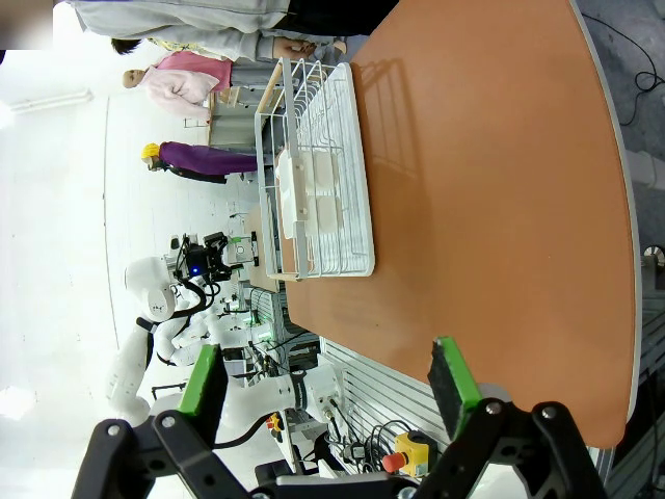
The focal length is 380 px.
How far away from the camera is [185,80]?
247.7 centimetres

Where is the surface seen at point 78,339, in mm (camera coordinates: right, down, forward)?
(-3207, 1038, 3900)

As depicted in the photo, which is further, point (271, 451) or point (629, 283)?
point (271, 451)

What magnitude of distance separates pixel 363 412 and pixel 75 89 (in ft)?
17.341

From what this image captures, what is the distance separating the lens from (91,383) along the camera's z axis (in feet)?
12.804

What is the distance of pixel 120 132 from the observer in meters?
4.358

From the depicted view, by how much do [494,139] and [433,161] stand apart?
12.4 cm

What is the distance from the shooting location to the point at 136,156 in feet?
14.596

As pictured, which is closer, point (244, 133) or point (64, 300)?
point (64, 300)

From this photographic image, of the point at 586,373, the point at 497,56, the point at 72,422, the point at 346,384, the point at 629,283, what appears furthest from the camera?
the point at 72,422

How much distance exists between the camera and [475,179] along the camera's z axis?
1.418 feet

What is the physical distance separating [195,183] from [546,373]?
16.670 feet

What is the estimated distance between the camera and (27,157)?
372.6 cm

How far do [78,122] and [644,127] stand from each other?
18.848 feet

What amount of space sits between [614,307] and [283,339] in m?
2.106

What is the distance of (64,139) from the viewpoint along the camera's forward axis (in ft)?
13.084

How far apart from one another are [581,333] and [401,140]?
405 mm

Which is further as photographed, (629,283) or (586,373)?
(586,373)

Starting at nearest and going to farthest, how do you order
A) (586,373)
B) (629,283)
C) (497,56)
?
(629,283), (586,373), (497,56)

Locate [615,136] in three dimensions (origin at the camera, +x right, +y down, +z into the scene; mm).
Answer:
(244, -104, 248)

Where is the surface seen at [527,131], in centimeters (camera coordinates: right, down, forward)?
(20.3, -13.1, 34.3)

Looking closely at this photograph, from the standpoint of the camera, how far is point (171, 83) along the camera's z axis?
8.109 ft

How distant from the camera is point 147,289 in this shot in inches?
35.35
